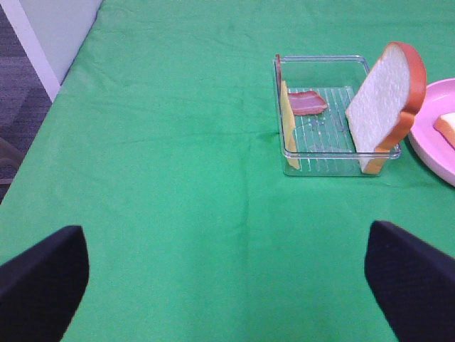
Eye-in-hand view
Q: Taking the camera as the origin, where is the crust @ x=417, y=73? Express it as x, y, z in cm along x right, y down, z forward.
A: (19.4, -8.3, 35.9)
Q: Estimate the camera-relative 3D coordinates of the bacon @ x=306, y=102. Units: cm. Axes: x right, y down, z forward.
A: (11.8, -7.7, 51.7)
